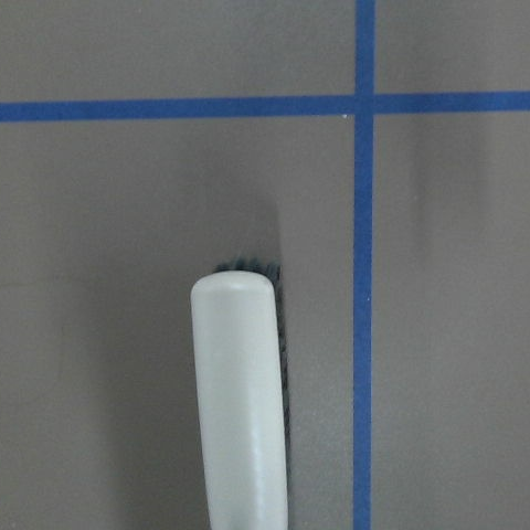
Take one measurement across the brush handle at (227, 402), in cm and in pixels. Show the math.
Real size: about 3.8 cm
Edges: (199, 404), (281, 399)
Size in the image = sqrt((281 - 199)^2 + (404 - 399)^2) = 82 px
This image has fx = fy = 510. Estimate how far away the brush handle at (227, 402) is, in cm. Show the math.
Distance from the camera = focal length * real size / size in the image = 510 * 3.8 / 82 = 23.6 cm
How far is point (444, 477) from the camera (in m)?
0.288
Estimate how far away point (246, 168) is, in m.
0.272
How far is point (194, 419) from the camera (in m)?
0.289
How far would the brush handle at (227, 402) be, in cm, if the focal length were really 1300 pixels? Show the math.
Distance from the camera = focal length * real size / size in the image = 1300 * 3.8 / 82 = 60.2 cm
